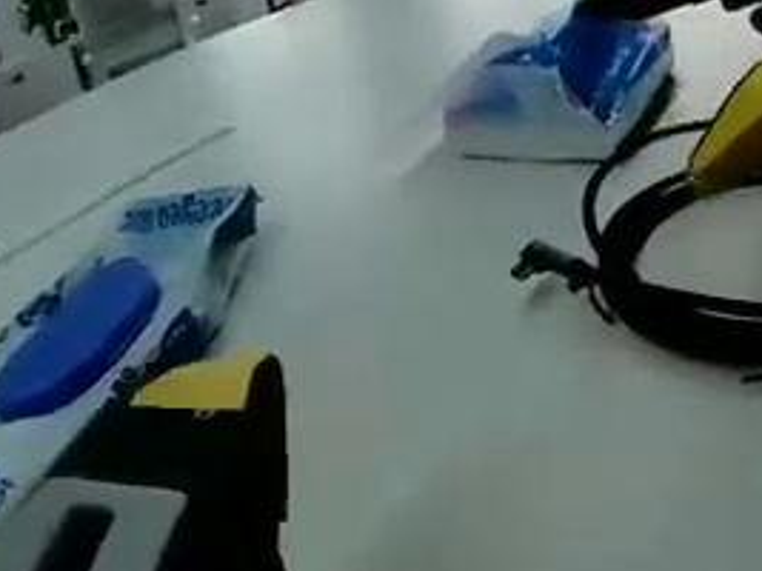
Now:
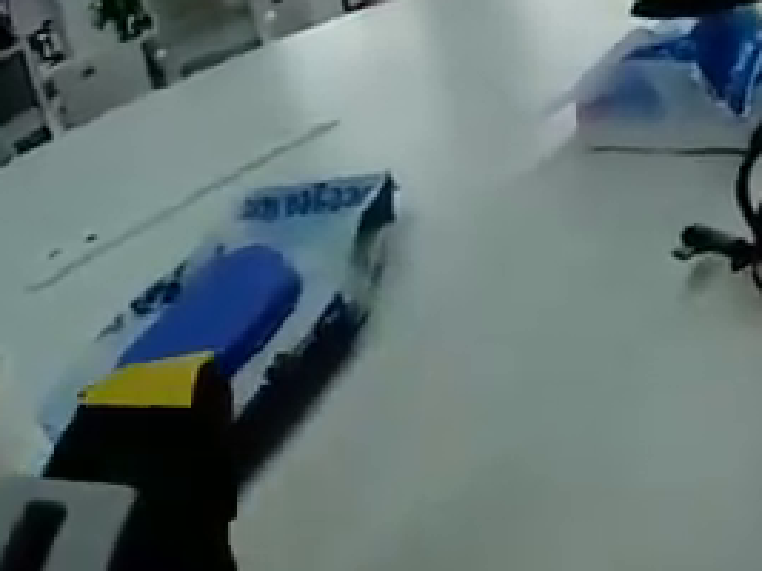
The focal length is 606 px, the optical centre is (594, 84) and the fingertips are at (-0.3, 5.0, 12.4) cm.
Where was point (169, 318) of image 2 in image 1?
[47, 330]
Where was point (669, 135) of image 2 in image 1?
[533, 143]
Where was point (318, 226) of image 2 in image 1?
[184, 239]
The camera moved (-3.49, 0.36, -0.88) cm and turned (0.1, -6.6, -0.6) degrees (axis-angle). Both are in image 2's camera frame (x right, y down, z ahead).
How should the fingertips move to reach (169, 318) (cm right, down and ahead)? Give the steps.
In image 1: (47, 330)
Lens distortion: too large to triangulate
Estimated depth: about 19.7 cm
Right of the camera: about -18.1 cm
Down from the camera: about 10.0 cm
Offset = (right, down, depth) - fingertips = (-18.1, 10.0, 19.7) - (-0.3, 5.0, 12.4) = (-17.8, 5.0, 7.3) cm
Between the fingers? no
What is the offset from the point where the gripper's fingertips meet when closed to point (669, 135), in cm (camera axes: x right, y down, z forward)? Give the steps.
In image 1: (533, 143)
Lens distortion: small
Without the rotation = (533, 143) rotated by (-0.1, 6.6, 0.6) degrees = (602, 143)
Parallax in x = 602 - 669 = -67 px
Pixels from centre = 602 - 594 = 8 px
Depth = (focal length * move right - pixels from centre * move ahead) / parallax = (606 * (-3.49) - 8 * (-0.88)) / (-67) = (-2114.94 - (-7.04)) / (-67) = -2107.9 / (-67) = 31.5 cm
Right of the camera = (x - centre x) * depth / focal length = (669 - 594) * 31.5 / 606 = 3.9 cm
Down from the camera = (y - centre y) * depth / focal length = (135 - 84) * 31.5 / 606 = 2.7 cm
Offset = (right, down, depth) - fingertips = (3.9, 2.7, 31.5) - (-0.3, 5.0, 12.4) = (4.2, -2.3, 19.1) cm
Between the fingers? no
